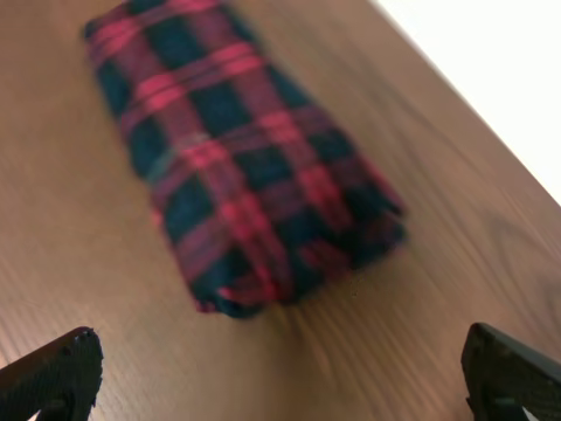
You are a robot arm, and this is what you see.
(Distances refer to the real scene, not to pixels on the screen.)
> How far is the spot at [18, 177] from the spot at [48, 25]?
158 millimetres
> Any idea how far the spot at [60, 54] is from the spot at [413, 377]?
434 millimetres
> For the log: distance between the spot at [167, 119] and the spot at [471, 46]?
352 millimetres
